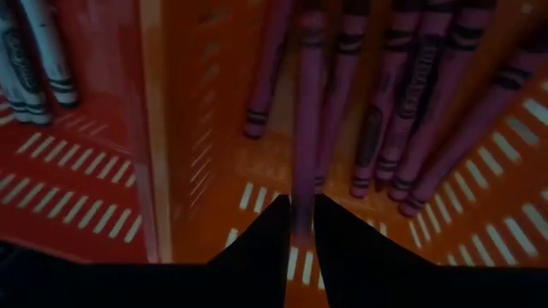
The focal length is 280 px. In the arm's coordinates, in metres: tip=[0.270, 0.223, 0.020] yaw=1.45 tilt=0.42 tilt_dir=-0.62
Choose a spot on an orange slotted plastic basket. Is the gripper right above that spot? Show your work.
Orange slotted plastic basket: pixel (479, 231)
Spot straight below the gripper: (309, 170)
Offset right in the picture ≈ 0.062 m
Offset up in the picture ≈ 0.004 m
Picture right, in the arm's axes = (cos(yaw), sin(yaw)) = (cos(1.45), sin(1.45)) = (0.121, 0.993)
Picture up, in the arm's axes = (-sin(yaw), cos(yaw)) = (-0.993, 0.121)
Move = offset right × picture right + offset up × picture up = 0.062 × (0.121, 0.993) + 0.004 × (-0.993, 0.121) = (0.004, 0.062) m
Goal = tip + move = (0.270, 0.223) + (0.004, 0.062) = (0.274, 0.285) m
Length of the move = √(0.004² + 0.062²) = 0.062 m
Lined up (within 0.02 m)? 0.062 ≥ 0.02, so no
